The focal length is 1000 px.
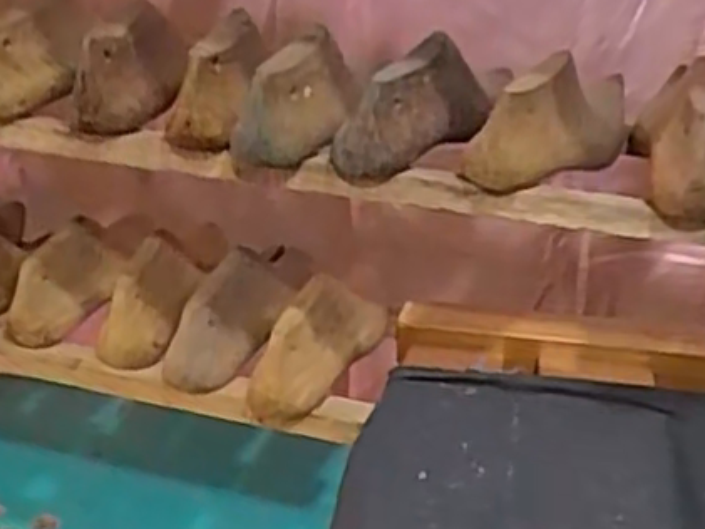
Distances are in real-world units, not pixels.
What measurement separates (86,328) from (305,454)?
0.315 metres

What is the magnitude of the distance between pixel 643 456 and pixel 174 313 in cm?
41.1

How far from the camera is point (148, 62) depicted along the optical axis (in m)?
0.769

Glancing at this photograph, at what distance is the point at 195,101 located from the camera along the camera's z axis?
69.8 cm

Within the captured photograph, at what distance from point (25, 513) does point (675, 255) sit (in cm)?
75.8

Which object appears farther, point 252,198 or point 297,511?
point 252,198

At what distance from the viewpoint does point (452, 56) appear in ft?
2.447

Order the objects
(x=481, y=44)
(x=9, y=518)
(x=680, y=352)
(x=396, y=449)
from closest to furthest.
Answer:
(x=396, y=449)
(x=680, y=352)
(x=9, y=518)
(x=481, y=44)

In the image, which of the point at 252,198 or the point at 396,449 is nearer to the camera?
the point at 396,449

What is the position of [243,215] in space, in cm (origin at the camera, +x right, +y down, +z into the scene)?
(-13.0, -5.9, 118.9)

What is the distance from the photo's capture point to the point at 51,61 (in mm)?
783

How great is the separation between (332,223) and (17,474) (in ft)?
1.495

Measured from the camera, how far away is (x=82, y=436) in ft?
3.699

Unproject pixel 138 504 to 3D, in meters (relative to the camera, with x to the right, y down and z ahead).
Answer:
(-0.223, 0.250, 1.032)

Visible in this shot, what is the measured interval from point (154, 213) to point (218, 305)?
1.115 ft

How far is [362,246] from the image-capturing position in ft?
3.961

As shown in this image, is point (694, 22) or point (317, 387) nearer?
point (317, 387)

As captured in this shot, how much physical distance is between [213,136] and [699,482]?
1.361ft

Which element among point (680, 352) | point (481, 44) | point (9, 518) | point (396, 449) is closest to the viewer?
point (396, 449)

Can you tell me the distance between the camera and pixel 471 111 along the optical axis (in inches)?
29.68

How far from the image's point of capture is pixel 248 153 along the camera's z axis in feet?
2.295

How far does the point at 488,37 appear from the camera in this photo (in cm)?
111.4

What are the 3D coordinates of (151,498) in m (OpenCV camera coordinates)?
(-0.211, 0.245, 1.041)
